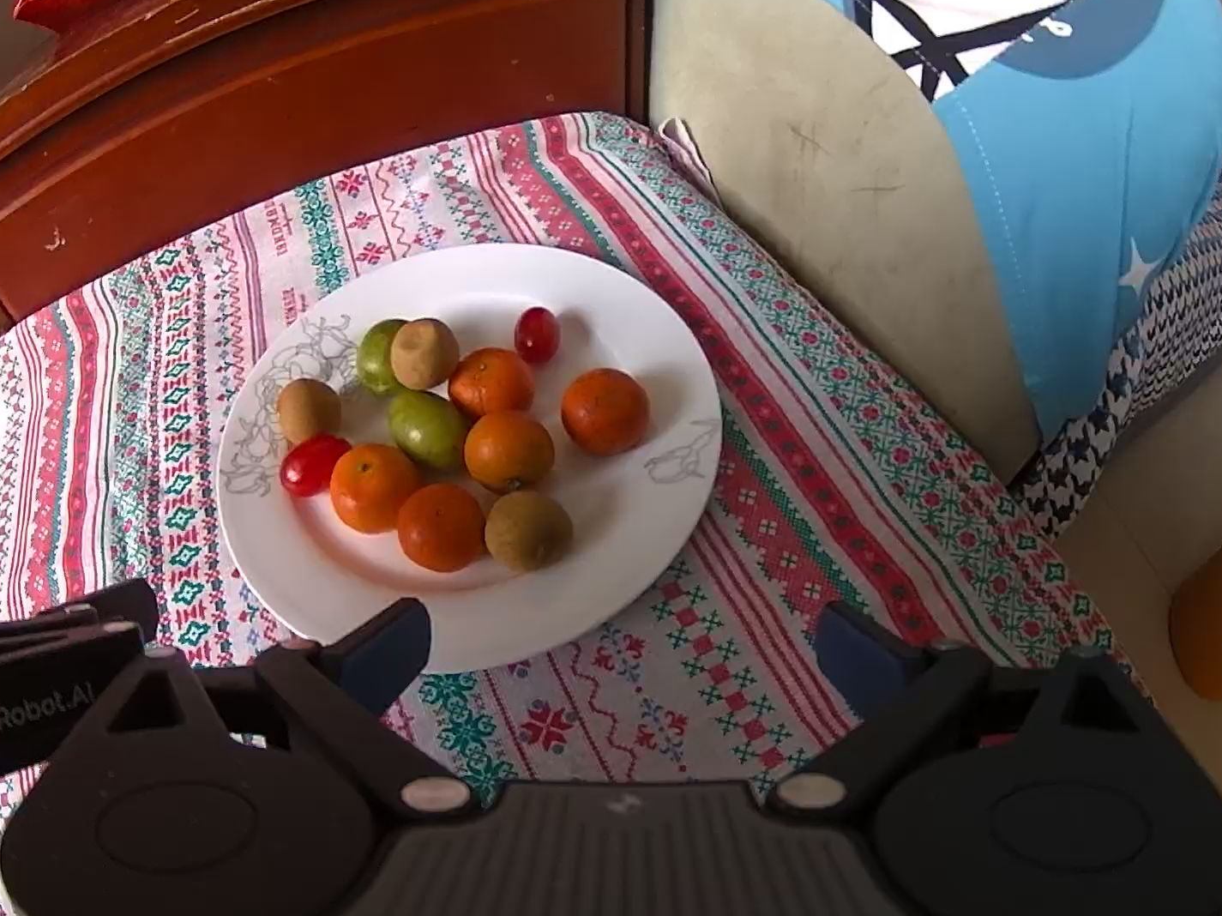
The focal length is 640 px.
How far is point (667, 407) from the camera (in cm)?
24.7
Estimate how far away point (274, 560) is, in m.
0.205
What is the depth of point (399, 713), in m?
0.188
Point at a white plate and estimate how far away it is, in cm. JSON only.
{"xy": [547, 619], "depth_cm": 19.8}
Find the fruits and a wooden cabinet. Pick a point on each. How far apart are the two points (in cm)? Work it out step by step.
Fruits: at (454, 439), depth ≈ 22.2 cm
Wooden cabinet: at (333, 70), depth ≈ 26.9 cm
Gap in the image plane ≈ 22.1 cm
Depth gap = 26.9 - 22.2 = 4.7 cm
Distance = √(gap in the image plane² + depth gap²) = √(22.1² + 4.7²) = 22.6 cm
